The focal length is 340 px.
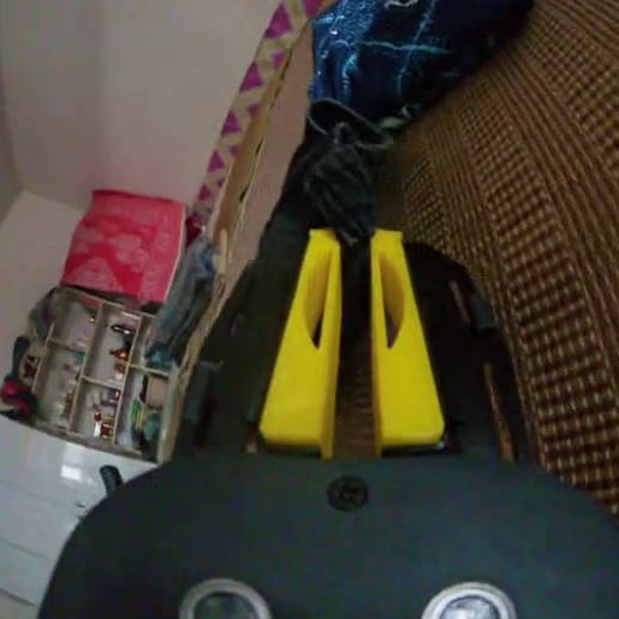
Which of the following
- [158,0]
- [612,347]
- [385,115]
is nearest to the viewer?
[612,347]

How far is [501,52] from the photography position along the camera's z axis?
0.182 metres

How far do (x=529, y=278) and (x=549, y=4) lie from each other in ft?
0.675

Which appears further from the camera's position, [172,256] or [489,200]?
[172,256]

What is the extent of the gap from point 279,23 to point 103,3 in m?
1.214

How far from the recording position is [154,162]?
274.9 centimetres

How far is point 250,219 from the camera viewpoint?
0.952 m

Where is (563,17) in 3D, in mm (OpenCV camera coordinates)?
(165, -185, 128)

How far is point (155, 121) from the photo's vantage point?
7.639 feet

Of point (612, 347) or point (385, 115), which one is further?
point (385, 115)

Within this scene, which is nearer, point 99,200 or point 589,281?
point 589,281

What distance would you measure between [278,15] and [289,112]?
1194 millimetres

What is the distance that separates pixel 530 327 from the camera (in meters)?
0.149

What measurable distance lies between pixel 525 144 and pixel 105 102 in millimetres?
3060

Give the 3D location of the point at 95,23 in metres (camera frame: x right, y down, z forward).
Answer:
(-1.545, -1.761, 1.545)

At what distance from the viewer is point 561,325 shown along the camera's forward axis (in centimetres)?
13.3

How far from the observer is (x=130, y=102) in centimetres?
216.6

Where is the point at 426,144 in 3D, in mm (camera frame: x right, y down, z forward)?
(96, -135, 252)

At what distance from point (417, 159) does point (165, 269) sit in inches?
125.25

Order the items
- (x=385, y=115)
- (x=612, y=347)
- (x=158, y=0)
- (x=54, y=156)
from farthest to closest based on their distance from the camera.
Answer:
(x=54, y=156) → (x=158, y=0) → (x=385, y=115) → (x=612, y=347)

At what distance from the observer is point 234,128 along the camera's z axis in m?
2.320

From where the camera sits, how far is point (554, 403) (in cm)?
13.0

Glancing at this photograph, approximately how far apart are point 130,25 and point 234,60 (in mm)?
781
